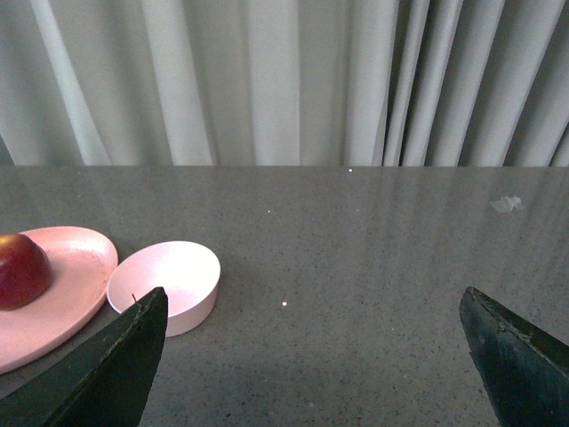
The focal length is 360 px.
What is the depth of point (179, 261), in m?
0.437
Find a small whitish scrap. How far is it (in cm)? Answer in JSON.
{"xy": [507, 204], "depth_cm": 59.6}
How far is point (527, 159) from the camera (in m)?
0.700
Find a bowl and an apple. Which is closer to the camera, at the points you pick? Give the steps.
Bowl: pixel (184, 267), depth: about 43.7 cm
Apple: pixel (27, 273), depth: about 38.8 cm
Compare the depths: 38.8 < 43.7
Answer: apple
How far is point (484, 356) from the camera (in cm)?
8.9
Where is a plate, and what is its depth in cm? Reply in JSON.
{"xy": [84, 258], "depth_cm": 47.0}
